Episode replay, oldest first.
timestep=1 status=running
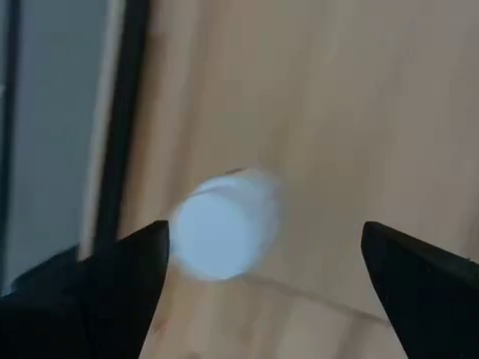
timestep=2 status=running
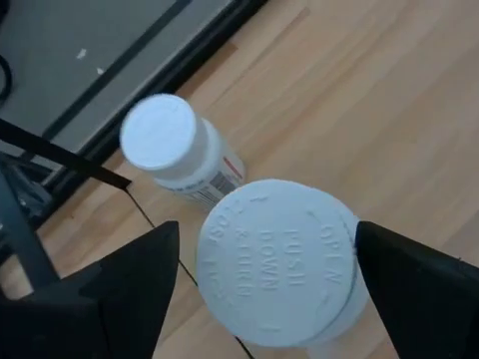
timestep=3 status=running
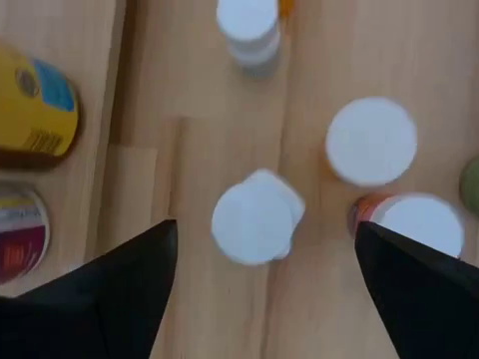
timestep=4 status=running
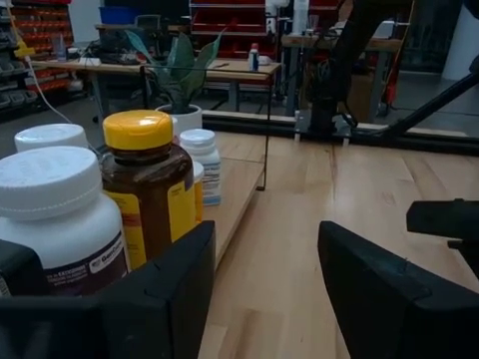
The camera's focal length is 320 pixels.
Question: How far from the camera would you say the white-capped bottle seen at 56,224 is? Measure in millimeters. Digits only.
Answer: 158

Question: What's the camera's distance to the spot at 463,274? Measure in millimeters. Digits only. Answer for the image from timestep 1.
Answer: 68

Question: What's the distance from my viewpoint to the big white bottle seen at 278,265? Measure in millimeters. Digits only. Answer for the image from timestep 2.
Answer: 96

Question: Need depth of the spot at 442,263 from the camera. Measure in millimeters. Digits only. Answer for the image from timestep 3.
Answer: 74

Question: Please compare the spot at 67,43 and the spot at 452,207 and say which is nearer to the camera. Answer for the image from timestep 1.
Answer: spot at 452,207

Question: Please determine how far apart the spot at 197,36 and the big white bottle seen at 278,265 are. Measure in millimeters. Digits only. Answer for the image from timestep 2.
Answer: 292

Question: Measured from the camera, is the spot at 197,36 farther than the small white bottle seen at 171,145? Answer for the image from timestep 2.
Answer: Yep.

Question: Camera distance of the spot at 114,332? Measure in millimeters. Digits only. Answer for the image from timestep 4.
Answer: 36

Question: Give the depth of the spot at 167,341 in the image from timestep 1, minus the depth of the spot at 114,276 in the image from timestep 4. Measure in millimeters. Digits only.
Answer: 144

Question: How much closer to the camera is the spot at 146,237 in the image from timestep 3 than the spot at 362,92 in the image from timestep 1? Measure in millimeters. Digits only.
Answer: 163

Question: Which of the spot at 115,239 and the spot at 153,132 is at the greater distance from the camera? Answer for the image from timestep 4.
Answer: spot at 153,132

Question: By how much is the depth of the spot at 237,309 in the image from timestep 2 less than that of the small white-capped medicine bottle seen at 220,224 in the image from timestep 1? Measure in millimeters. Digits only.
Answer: 54

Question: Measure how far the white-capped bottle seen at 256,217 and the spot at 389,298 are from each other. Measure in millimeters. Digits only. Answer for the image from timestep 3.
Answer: 76

